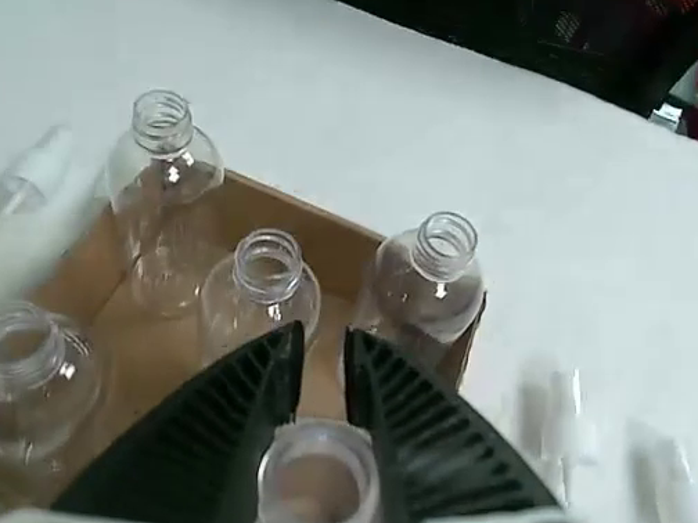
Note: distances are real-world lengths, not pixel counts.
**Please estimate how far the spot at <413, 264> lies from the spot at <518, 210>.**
Straight line: 18.8 cm.

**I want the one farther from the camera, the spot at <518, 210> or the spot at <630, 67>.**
It's the spot at <630, 67>.

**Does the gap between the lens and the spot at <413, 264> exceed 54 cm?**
no

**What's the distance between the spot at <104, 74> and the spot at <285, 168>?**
I'd say 13.2 cm.

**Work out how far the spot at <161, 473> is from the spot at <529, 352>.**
~26.5 cm

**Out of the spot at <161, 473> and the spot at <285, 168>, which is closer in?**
Pretty sure it's the spot at <161, 473>.

